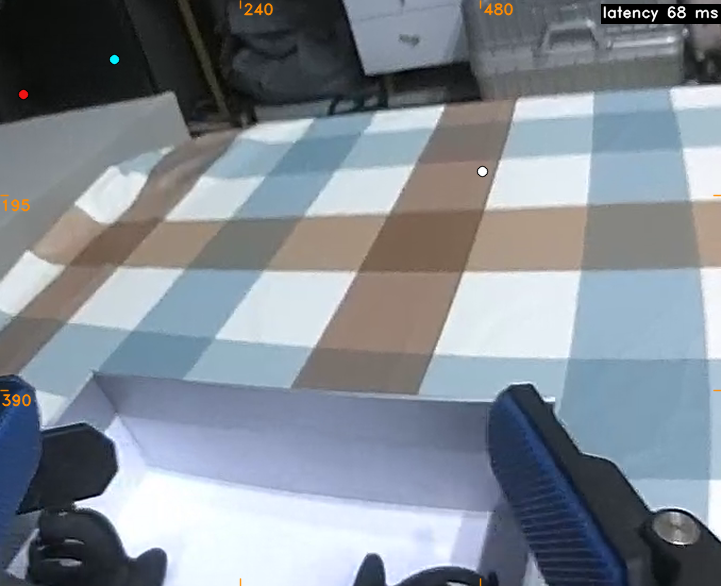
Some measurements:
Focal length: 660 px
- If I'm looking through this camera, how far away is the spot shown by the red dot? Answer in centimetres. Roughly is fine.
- 215 cm
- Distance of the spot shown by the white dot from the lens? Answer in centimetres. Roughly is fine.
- 43 cm
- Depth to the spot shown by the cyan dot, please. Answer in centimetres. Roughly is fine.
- 188 cm
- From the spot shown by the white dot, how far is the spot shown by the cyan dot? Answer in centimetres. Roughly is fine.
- 181 cm
